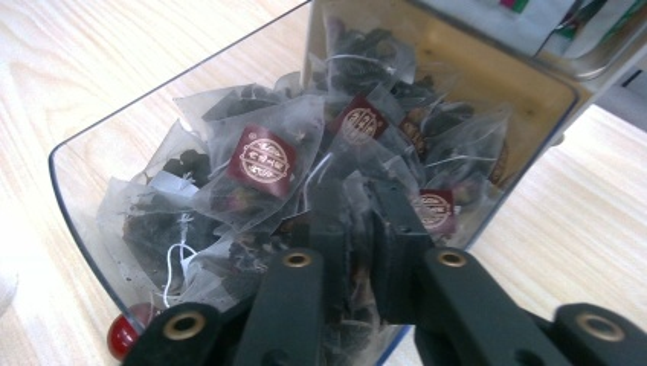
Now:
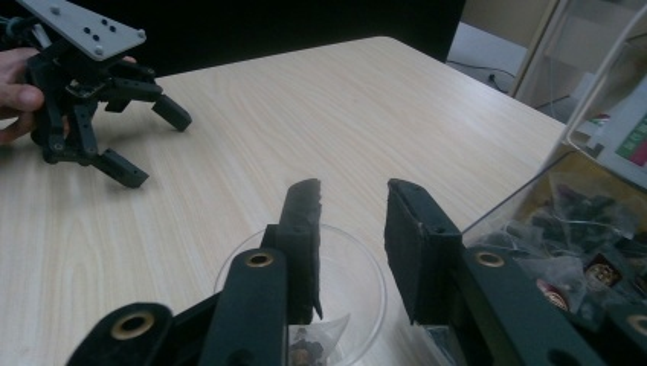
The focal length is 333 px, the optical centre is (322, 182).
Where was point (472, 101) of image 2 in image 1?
out of view
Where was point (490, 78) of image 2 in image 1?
out of view
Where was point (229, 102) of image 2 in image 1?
out of view
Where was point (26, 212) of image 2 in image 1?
out of view
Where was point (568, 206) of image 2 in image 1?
[340, 45]
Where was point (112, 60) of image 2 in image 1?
moved
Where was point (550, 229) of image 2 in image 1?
[319, 78]
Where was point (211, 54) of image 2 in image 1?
out of view
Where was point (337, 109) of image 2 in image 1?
out of view
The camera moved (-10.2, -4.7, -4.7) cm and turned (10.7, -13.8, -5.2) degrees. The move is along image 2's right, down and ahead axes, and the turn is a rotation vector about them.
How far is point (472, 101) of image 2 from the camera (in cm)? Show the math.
Match in image 1: out of view, so can't triangulate
Depth by eye ≈ 43.6 cm
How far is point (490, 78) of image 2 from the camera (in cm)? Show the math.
Match in image 1: out of view, so can't triangulate
Depth by eye ≈ 183.8 cm
